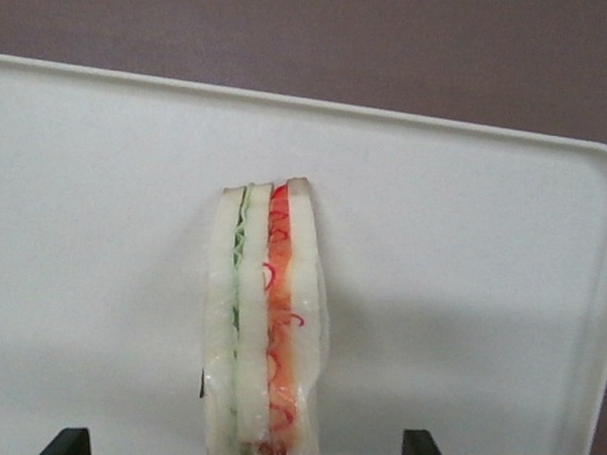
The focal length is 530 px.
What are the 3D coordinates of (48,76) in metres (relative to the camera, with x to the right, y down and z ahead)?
(-0.133, -0.078, 0.277)

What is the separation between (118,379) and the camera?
11.30 inches

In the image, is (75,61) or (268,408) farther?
(75,61)

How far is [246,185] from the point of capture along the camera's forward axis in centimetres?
28.0

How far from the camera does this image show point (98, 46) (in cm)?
27.7

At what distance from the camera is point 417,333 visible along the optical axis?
0.28 metres

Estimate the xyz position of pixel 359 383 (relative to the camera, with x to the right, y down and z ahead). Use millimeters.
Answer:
(31, 86, 286)

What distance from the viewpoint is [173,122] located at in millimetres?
279

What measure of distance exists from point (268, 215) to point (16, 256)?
0.480 ft

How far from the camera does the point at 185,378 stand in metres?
0.29

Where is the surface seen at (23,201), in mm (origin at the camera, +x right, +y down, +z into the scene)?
(-151, -14, 282)

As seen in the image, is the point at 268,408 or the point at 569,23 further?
the point at 569,23

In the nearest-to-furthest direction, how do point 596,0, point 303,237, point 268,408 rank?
1. point 268,408
2. point 303,237
3. point 596,0

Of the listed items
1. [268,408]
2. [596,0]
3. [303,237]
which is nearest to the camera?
[268,408]

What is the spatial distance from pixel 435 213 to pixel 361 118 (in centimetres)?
6.3

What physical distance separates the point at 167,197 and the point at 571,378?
0.24 meters

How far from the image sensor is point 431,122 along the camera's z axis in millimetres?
273

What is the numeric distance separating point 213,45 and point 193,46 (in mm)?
11

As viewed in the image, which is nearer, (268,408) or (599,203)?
(268,408)

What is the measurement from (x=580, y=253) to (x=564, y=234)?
1.4 centimetres

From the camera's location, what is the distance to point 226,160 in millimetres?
280

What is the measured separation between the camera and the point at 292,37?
0.28 m

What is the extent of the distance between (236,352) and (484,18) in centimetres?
20.6
